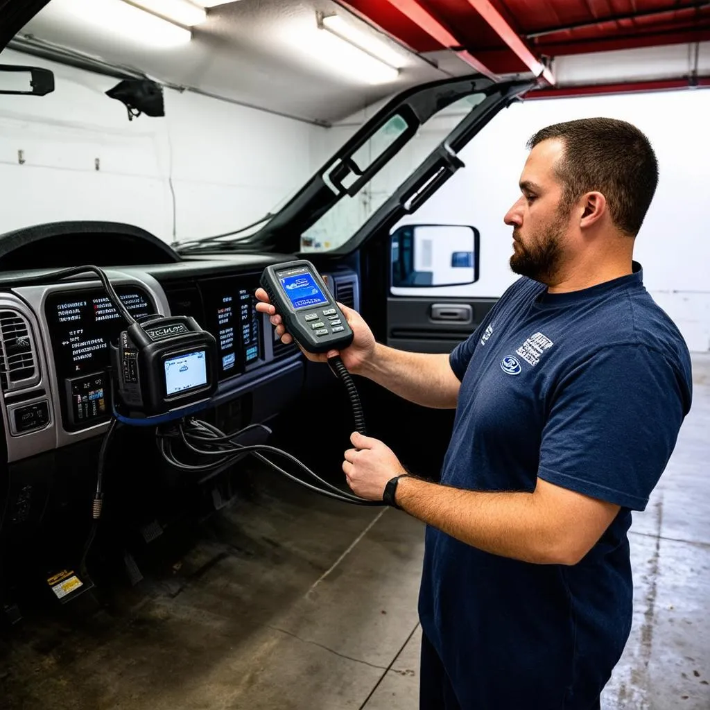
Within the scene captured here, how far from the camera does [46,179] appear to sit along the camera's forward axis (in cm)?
290

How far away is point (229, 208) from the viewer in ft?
13.7

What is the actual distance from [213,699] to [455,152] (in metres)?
2.62

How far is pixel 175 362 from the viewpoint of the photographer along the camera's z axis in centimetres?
163

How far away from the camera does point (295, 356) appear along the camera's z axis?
338 centimetres

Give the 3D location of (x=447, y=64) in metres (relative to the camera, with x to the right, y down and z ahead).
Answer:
(0.51, -1.60, 3.62)

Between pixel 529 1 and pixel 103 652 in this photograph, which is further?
pixel 529 1

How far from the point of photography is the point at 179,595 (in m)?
2.63

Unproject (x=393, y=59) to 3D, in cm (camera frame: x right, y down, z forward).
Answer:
(21, -159, 354)

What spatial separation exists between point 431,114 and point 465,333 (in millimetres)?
1172

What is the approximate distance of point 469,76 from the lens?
3.39 metres

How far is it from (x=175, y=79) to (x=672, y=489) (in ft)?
11.4

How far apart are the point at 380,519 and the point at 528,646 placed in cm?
209

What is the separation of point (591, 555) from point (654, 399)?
0.33 m

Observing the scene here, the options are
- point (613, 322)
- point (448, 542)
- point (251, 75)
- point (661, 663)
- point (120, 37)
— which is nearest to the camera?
point (613, 322)

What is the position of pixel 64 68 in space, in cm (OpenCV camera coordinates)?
(-129, -127, 292)

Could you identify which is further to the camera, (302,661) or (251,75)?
(251,75)

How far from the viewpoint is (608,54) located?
5027 mm

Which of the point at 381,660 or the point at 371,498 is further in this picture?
the point at 381,660

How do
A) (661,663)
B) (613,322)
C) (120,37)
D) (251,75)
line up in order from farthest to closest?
1. (251,75)
2. (120,37)
3. (661,663)
4. (613,322)

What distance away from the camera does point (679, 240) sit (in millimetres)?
6121

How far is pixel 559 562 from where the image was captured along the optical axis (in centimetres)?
103

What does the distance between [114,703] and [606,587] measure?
63.3 inches
